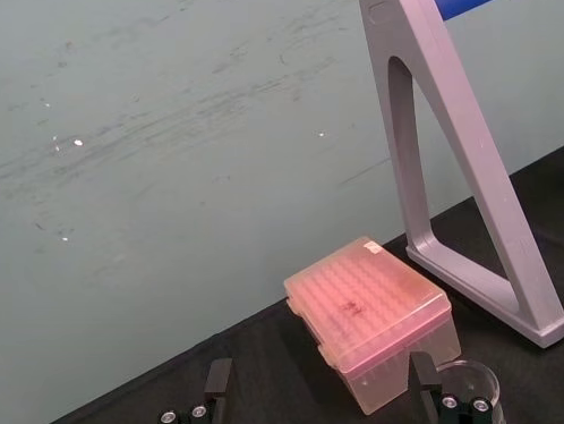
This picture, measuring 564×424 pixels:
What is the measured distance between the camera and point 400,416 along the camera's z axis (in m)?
0.27

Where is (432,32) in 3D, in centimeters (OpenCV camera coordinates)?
(8.5, -10.2, 24.7)

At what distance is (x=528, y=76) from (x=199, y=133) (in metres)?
0.57

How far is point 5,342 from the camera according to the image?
2.282 ft

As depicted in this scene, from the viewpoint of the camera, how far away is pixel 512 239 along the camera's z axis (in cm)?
24.9

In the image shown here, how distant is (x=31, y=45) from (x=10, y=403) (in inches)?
21.40

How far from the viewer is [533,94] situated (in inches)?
30.21

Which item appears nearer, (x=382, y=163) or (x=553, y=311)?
(x=553, y=311)

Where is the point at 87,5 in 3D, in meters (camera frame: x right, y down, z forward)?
(-0.247, -0.264, 0.576)

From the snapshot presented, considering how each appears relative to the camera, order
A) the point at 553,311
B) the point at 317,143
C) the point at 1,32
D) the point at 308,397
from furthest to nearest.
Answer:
1. the point at 317,143
2. the point at 1,32
3. the point at 308,397
4. the point at 553,311

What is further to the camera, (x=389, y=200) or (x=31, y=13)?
(x=389, y=200)

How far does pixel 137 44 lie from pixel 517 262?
0.55m

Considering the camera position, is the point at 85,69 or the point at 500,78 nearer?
the point at 85,69

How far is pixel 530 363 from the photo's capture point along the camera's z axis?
0.842 feet

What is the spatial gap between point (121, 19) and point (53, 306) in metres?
0.43

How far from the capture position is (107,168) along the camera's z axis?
0.64 meters

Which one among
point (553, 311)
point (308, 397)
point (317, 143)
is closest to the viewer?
point (553, 311)

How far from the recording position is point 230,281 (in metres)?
0.75

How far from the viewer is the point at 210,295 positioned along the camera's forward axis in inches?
29.36

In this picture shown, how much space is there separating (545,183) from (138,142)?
1.679 feet

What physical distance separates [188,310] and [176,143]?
27.4 cm

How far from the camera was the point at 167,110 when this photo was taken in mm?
639

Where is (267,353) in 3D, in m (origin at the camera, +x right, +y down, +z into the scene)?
(-0.012, 0.118, 0.381)
